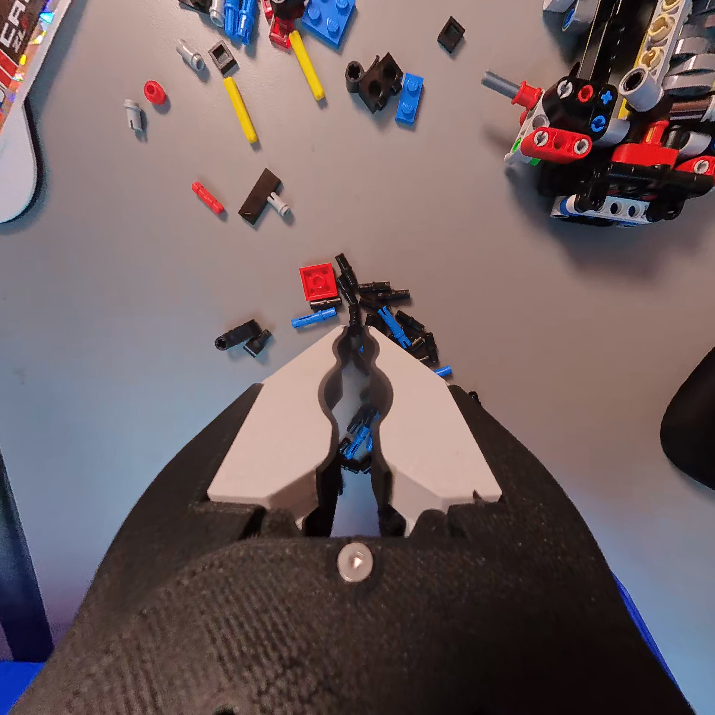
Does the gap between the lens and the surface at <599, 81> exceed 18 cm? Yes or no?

no

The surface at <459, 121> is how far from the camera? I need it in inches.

roughly 5.2 in

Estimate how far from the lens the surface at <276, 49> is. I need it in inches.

roughly 4.9 in

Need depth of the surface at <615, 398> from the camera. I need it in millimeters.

roughly 175 mm

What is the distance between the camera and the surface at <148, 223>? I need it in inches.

roughly 5.6 in

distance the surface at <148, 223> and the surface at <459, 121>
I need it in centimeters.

roughly 15.1 cm

